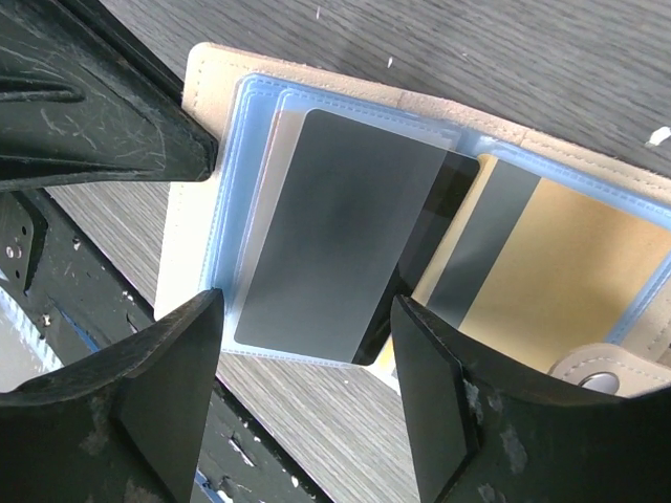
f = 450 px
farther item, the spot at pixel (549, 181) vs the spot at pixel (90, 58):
The spot at pixel (549, 181).
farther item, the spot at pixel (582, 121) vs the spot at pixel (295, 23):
The spot at pixel (295, 23).
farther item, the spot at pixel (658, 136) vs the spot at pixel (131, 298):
The spot at pixel (131, 298).
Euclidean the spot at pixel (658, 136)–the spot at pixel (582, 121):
1.8 centimetres.
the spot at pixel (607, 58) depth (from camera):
12.3 centimetres.
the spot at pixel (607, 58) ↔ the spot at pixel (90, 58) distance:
13.0 centimetres.
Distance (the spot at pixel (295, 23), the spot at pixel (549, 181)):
10.8 centimetres.
